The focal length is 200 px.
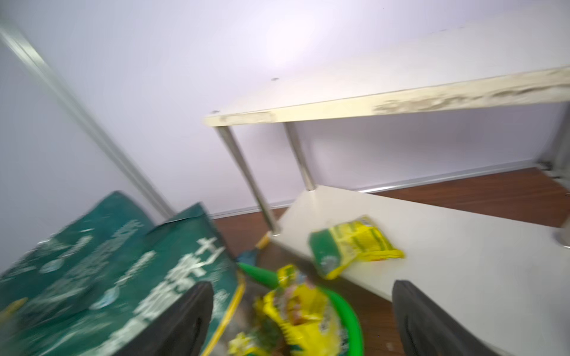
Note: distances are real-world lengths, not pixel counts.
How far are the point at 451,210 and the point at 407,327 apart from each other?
382 mm

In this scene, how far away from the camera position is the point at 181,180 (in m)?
0.69

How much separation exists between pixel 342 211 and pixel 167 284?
1.156ft

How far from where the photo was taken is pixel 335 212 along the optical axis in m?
0.47

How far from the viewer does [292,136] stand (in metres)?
0.50

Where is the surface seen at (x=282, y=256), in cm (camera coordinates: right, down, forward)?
(-2.1, 18.1, 49.5)

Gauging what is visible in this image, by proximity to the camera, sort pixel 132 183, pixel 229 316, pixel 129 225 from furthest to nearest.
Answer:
pixel 132 183
pixel 129 225
pixel 229 316

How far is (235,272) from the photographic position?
268mm

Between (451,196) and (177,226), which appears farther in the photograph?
(451,196)

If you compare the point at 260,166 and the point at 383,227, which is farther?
the point at 260,166

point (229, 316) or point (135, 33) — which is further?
point (135, 33)

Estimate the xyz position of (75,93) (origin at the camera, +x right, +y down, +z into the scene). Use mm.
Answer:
(-630, -231, 581)

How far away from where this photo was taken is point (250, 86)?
47.2 centimetres

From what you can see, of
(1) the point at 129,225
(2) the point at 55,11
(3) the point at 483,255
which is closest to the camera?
(3) the point at 483,255

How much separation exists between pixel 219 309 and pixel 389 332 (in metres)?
0.27

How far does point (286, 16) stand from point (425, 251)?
472mm

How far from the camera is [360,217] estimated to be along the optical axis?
1.313 ft

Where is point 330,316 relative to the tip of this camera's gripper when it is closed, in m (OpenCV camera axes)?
(0.050, 0.115, 0.161)

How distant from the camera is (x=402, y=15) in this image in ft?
1.14

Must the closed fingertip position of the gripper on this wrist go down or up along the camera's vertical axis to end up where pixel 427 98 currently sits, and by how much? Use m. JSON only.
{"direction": "up", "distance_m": 0.100}

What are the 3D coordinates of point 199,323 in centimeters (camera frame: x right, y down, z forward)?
(-4.2, 6.1, 9.1)

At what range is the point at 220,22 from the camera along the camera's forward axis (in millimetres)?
420

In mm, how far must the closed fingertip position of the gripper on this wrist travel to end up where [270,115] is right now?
182

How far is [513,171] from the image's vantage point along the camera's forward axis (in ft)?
1.54

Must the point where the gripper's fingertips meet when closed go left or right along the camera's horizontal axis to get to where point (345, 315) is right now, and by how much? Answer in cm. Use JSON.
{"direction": "right", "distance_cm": 7.4}

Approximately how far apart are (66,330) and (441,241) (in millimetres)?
487

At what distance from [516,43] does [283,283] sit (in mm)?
329
